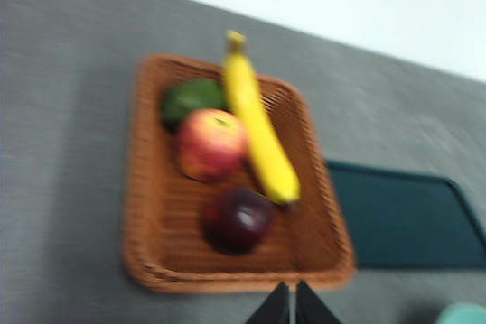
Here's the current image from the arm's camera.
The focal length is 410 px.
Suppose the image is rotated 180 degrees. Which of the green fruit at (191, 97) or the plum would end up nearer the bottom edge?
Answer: the green fruit
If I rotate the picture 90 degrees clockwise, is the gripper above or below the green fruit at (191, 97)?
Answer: below
